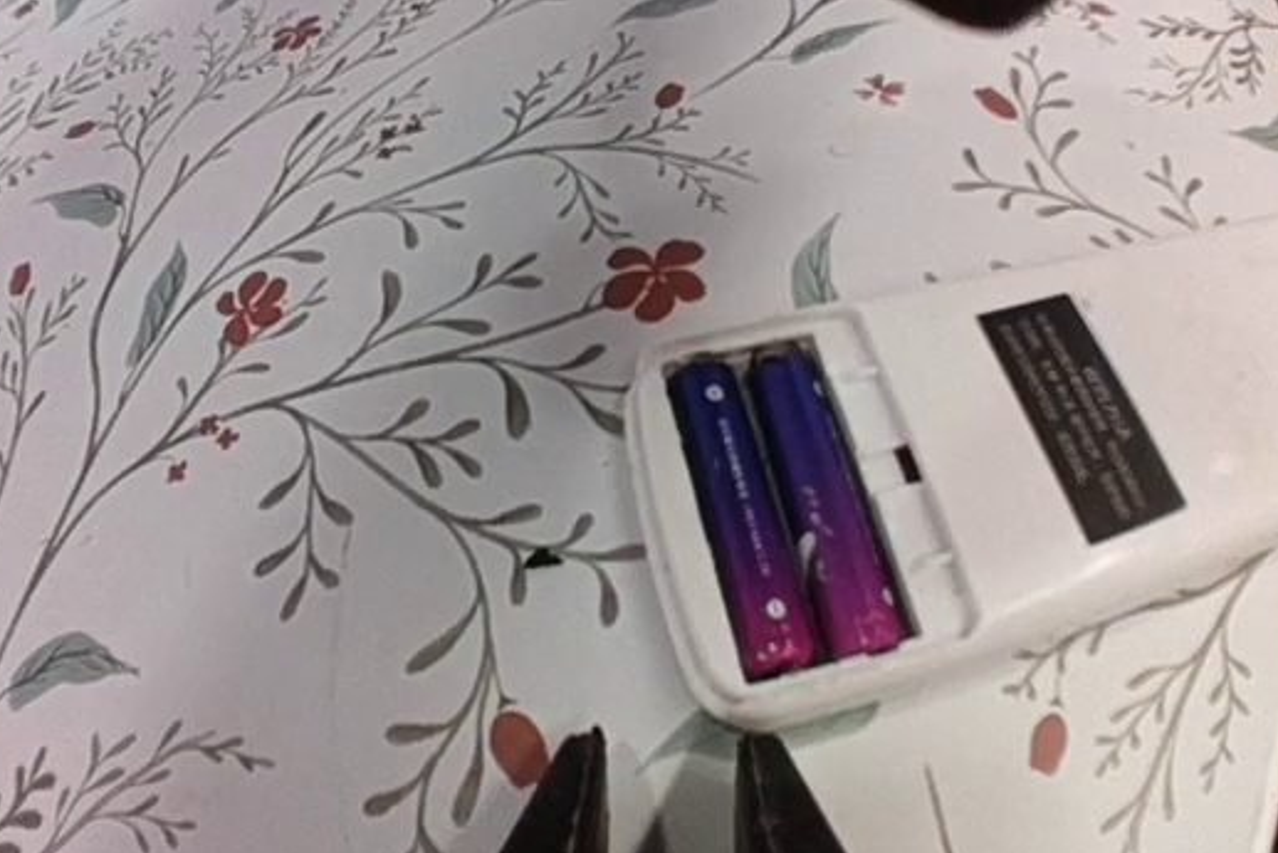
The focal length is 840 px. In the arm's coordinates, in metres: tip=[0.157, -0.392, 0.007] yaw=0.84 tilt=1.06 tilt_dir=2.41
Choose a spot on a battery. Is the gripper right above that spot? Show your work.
Battery: at (755, 555)
Going straight down, the gripper lands at: (670, 770)
Offset right in the image ≈ 0.011 m
Offset up in the image ≈ 0.024 m
Image right, in the arm's axes = (cos(yaw), sin(yaw)) = (cos(0.84), sin(0.84)) = (0.667, 0.745)
Image up, in the arm's axes = (-sin(yaw), cos(yaw)) = (-0.745, 0.667)
Move = offset right × image right + offset up × image up = 0.011 × (0.667, 0.745) + 0.024 × (-0.745, 0.667) = (-0.011, 0.024) m
Target = tip + move = (0.157, -0.392) + (-0.011, 0.024) = (0.146, -0.368) m
Length of the move = √((-0.011)² + 0.024²) = 0.026 m
Lined up (within 0.02 m)? 0.026 ≥ 0.02, so no
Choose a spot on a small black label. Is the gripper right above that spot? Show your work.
Small black label: at (1096, 438)
Going straight down, the gripper lands at: (670, 770)
Offset right in the image ≈ 0.057 m
Offset up in the image ≈ 0.037 m
Image right, in the arm's axes = (cos(yaw), sin(yaw)) = (cos(0.84), sin(0.84)) = (0.667, 0.745)
Image up, in the arm's axes = (-sin(yaw), cos(yaw)) = (-0.745, 0.667)
Move = offset right × image right + offset up × image up = 0.057 × (0.667, 0.745) + 0.037 × (-0.745, 0.667) = (0.010, 0.067) m
Target = tip + move = (0.157, -0.392) + (0.010, 0.067) = (0.167, -0.325) m
Length of the move = √(0.010² + 0.067²) = 0.068 m
Lined up (within 0.02 m)? 0.068 ≥ 0.02, so no
